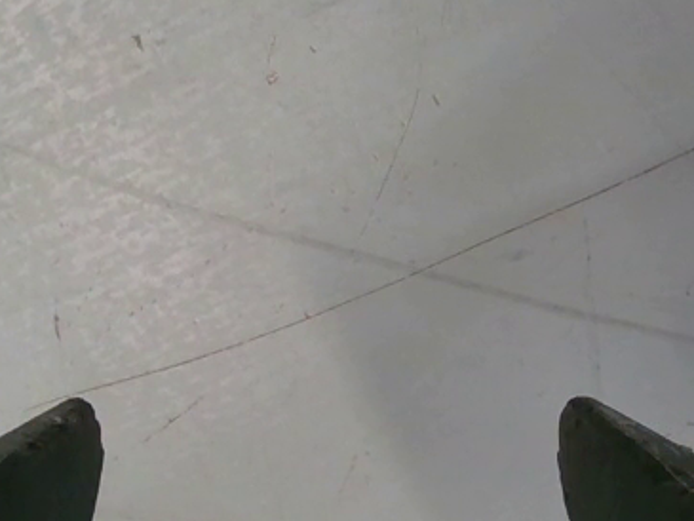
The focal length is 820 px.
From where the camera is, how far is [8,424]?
8.75 inches

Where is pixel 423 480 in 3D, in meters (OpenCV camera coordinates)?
(0.019, 0.056, 0.205)

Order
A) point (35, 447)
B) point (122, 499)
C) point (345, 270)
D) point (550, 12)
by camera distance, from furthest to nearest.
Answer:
point (122, 499) → point (345, 270) → point (550, 12) → point (35, 447)

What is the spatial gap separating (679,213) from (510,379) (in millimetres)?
53

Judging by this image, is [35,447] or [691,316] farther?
[691,316]

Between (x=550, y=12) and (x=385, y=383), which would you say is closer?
(x=550, y=12)

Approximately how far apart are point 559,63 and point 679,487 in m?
0.106

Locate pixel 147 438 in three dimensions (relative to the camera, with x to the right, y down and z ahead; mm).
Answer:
(-54, 48, 216)

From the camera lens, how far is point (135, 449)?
0.217m

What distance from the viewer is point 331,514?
8.33 inches

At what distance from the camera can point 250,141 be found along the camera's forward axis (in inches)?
7.60

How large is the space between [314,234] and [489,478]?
0.244 feet

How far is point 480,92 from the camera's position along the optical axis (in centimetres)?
18.2

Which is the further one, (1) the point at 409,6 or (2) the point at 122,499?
(2) the point at 122,499

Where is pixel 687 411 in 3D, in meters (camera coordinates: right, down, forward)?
(0.079, 0.035, 0.190)

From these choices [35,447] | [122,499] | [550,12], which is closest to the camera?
[35,447]

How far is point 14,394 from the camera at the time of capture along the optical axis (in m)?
0.220

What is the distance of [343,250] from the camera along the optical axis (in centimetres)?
19.5

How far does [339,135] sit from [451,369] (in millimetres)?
62

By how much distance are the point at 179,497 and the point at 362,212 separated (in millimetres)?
94

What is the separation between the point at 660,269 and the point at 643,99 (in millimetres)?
37

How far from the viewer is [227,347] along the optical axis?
0.675 feet

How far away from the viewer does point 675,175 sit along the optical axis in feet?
0.587
